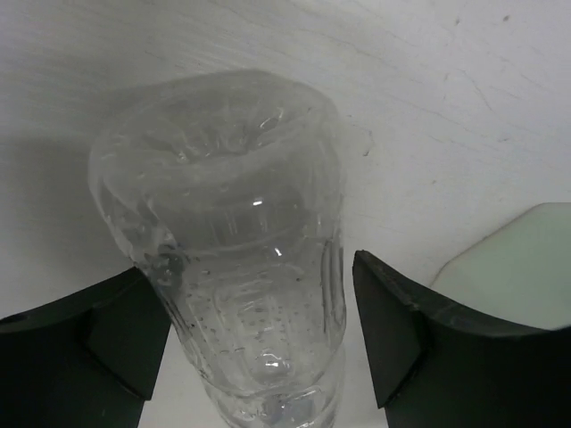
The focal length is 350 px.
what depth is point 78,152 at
4.4 inches
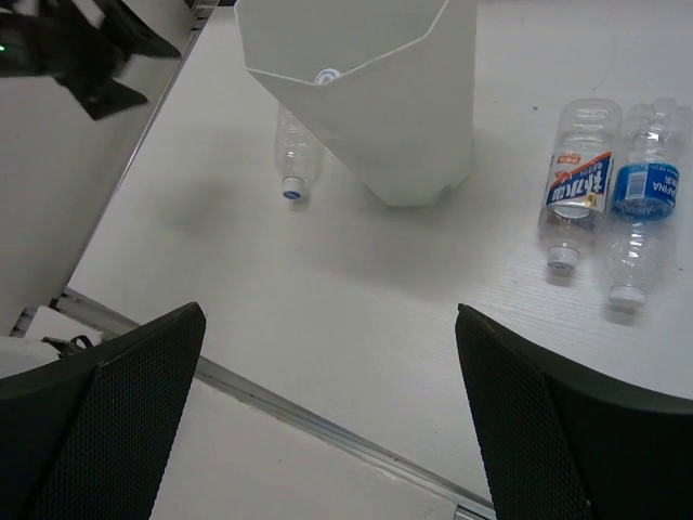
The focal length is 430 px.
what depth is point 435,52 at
12.9 inches
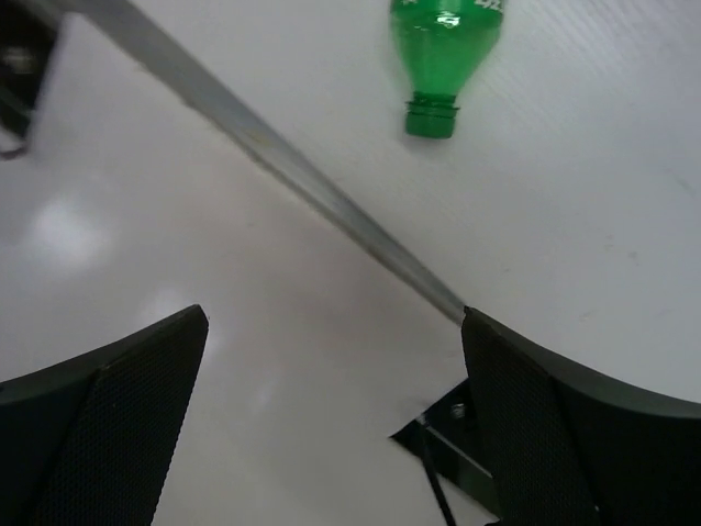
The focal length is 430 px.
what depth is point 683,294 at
11.3 inches
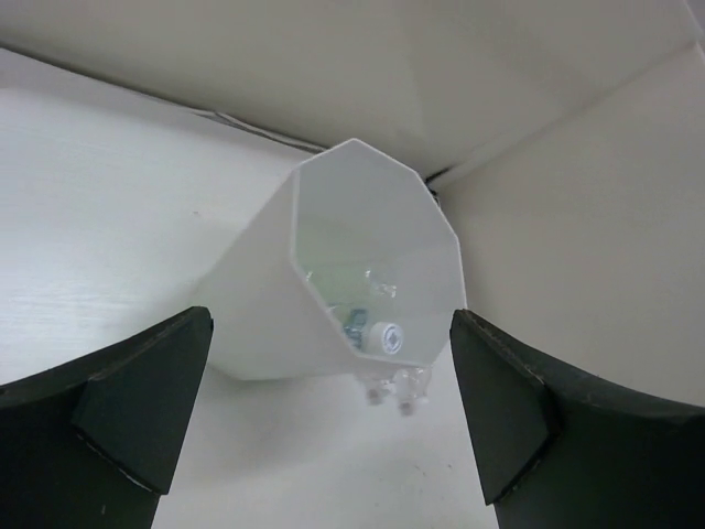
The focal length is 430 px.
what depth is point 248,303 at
15.2 inches
